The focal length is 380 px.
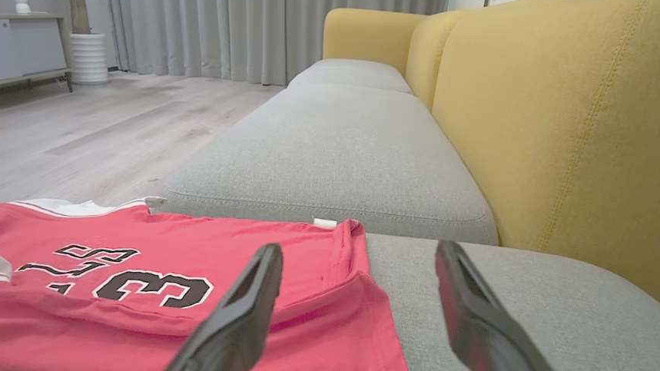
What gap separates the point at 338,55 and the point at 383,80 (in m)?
1.030

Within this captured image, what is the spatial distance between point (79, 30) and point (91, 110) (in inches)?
43.62

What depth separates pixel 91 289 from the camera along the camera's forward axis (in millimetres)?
278

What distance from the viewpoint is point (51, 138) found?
5.940 ft

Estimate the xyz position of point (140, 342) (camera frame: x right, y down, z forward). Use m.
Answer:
(-0.115, 0.095, 0.226)

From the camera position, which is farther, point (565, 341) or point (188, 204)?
point (188, 204)

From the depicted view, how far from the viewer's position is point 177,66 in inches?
145.58

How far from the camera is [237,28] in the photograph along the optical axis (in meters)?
3.509

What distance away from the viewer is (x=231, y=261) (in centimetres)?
33.2

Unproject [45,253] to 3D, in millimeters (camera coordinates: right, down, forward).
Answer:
(-241, 58, 326)

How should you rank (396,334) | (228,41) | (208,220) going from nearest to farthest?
1. (396,334)
2. (208,220)
3. (228,41)

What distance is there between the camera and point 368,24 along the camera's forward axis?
2579mm

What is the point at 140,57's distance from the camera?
369.3cm

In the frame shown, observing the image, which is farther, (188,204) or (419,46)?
(419,46)

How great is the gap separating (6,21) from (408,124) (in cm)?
247.6

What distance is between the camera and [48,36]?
2527 millimetres

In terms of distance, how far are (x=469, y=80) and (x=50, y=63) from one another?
2.714 meters

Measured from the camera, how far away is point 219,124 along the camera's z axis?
221.5 centimetres

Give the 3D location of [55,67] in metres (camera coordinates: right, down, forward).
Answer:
(-1.786, -0.762, 2.610)

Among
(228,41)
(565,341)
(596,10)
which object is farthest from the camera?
(228,41)

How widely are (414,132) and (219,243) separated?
0.634 metres

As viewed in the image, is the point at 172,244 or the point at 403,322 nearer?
the point at 403,322

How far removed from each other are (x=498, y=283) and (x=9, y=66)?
2.867 m
